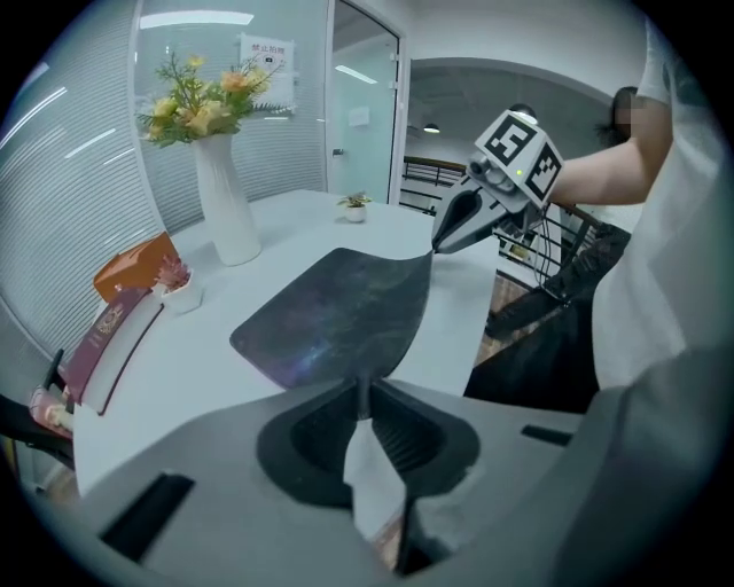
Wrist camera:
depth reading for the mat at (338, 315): 8.4 inches
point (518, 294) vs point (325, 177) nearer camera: Point (325, 177)
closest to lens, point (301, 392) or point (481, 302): Point (301, 392)
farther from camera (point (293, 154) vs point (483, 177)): Point (293, 154)
